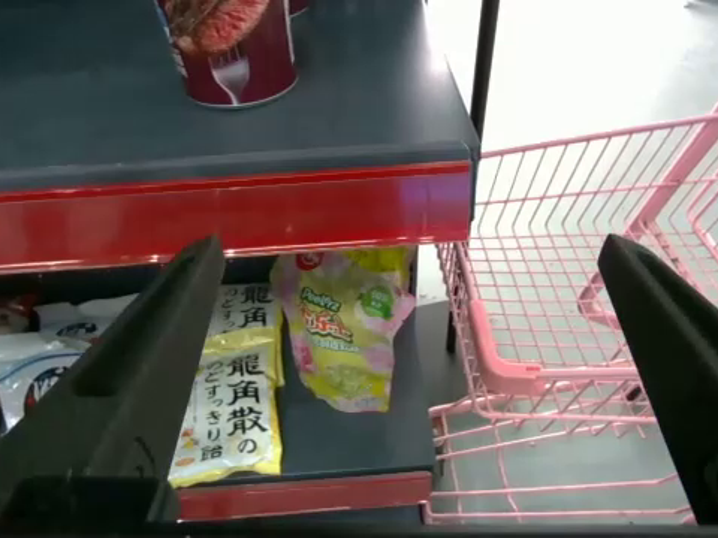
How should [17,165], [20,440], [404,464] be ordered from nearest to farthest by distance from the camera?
[20,440]
[17,165]
[404,464]

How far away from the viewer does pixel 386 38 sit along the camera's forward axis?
296 mm

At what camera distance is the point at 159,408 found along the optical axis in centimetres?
8.9

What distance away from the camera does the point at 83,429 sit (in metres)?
0.072

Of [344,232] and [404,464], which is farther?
[404,464]

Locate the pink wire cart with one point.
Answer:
(513, 372)

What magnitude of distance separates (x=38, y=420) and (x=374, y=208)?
0.174 metres

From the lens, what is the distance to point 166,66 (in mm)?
279

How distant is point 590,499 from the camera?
3.233ft

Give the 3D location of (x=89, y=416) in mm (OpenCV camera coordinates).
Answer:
(-40, 22, 74)

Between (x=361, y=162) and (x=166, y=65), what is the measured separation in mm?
143

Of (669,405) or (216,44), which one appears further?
(216,44)

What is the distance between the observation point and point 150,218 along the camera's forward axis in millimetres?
222

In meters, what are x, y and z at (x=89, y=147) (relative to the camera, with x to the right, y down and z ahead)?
(-0.121, -0.055, 0.223)

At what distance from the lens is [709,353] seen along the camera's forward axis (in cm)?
8.3

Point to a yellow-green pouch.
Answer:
[343,320]

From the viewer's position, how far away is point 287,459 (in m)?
0.505

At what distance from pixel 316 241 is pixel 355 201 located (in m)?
0.028

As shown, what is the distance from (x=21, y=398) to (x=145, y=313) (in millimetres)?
529

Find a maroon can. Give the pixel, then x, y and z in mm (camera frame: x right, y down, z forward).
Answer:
[231, 45], at (-60, -105, 232)
